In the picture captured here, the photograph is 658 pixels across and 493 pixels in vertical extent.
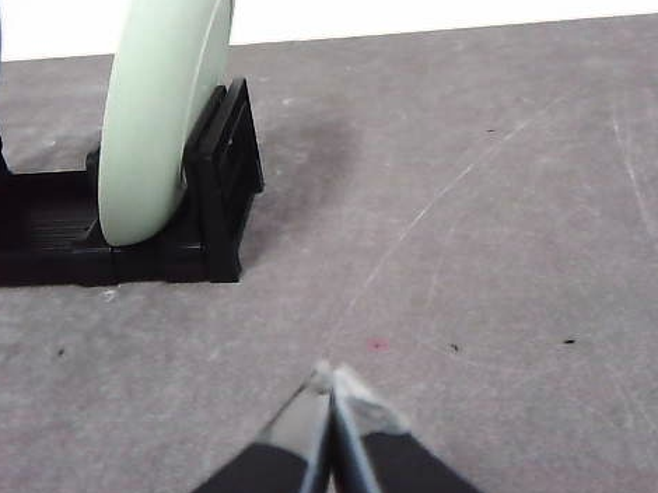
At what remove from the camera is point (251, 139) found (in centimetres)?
42.0

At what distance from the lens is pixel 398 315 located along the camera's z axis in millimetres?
320

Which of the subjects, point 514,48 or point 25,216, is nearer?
point 25,216

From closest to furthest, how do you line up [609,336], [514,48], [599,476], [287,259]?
[599,476] → [609,336] → [287,259] → [514,48]

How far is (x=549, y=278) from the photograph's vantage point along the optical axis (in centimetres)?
33.2

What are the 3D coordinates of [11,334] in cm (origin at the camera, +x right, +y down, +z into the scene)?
(-16.7, 4.6, 33.5)

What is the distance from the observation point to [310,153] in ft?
1.60

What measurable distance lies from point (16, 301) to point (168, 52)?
18.0 centimetres

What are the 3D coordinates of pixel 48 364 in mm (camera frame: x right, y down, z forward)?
(-138, 58, 312)

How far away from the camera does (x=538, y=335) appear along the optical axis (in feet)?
0.98

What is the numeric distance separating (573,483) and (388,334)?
109 millimetres

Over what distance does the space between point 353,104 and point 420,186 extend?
0.16m

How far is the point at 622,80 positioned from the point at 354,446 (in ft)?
1.78

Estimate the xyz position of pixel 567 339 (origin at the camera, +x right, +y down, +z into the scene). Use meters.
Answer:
(0.112, 0.044, 0.294)

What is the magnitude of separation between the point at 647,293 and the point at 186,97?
0.799 feet

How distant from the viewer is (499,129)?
1.604 ft

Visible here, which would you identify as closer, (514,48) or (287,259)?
(287,259)

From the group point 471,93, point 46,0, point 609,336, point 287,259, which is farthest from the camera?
point 46,0

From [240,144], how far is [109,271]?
0.352 ft

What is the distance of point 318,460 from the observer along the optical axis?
0.10 metres

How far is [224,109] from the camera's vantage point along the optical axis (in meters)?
0.36

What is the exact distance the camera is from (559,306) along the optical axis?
0.31 m

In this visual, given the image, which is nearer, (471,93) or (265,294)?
(265,294)
